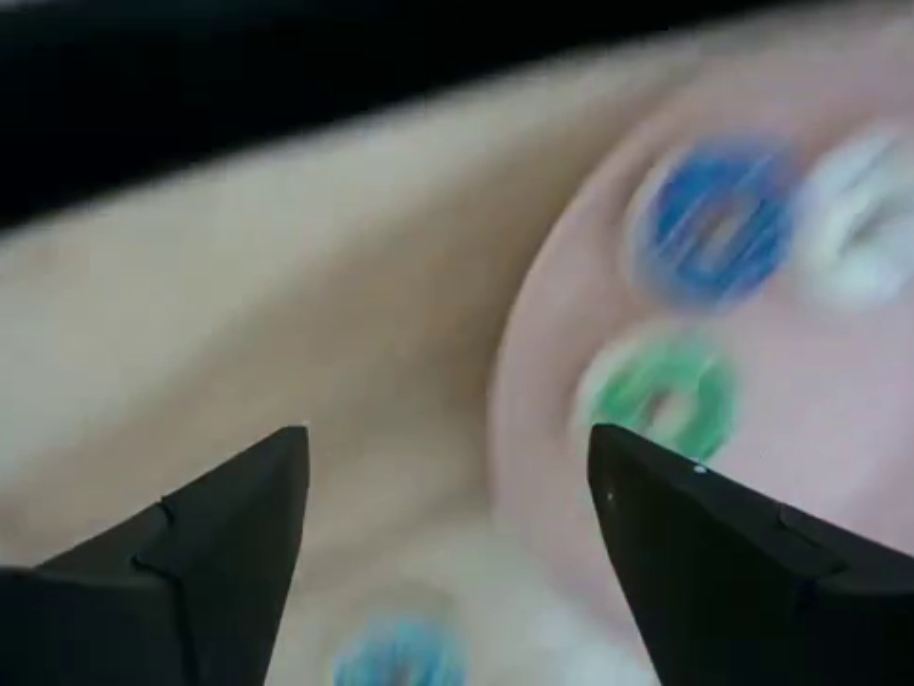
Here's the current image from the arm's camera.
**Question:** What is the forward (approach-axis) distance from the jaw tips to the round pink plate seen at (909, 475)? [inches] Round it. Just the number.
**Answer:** 4

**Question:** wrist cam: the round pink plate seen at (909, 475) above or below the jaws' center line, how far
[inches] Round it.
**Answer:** 3 down

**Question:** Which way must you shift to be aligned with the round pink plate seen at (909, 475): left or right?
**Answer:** right

